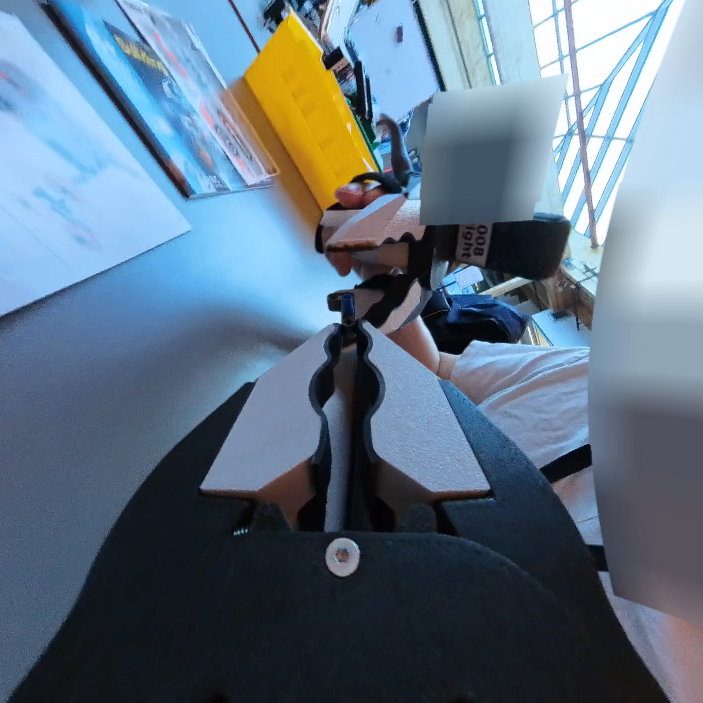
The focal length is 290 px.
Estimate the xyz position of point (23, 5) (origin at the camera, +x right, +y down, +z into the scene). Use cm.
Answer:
(-18.6, -19.7, 16.8)

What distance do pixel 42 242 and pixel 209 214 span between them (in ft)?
0.440

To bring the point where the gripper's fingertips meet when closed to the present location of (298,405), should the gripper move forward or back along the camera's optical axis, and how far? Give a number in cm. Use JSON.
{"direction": "back", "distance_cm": 6.7}

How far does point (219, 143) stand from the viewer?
11.65 inches

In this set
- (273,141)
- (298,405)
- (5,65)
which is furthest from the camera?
(273,141)

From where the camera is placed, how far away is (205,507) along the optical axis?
0.061 meters

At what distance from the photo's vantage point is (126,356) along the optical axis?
14.5 centimetres

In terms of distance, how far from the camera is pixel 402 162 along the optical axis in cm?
25.7

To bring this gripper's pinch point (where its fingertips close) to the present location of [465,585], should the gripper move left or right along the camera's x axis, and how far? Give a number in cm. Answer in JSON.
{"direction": "right", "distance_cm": 1.9}

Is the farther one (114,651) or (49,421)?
(49,421)

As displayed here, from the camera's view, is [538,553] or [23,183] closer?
[538,553]

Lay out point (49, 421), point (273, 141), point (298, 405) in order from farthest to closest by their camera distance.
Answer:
1. point (273, 141)
2. point (49, 421)
3. point (298, 405)

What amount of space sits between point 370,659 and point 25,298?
0.533 feet

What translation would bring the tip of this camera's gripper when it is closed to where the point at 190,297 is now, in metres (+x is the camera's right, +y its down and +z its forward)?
(-0.105, -0.021, 0.042)

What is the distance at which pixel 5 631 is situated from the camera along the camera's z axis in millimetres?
87

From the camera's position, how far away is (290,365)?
0.339ft

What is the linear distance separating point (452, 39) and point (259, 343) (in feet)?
23.710

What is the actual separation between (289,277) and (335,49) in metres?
1.188

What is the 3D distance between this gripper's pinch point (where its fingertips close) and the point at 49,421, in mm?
128

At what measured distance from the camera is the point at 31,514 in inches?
3.92

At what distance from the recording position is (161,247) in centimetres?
18.9

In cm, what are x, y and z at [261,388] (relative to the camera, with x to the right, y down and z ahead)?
(-2.8, 1.2, 9.3)

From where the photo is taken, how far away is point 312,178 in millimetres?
496

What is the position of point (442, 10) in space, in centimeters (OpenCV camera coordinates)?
(147.7, -551.3, 476.7)

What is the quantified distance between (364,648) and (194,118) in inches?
14.78

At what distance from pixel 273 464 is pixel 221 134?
14.26 inches
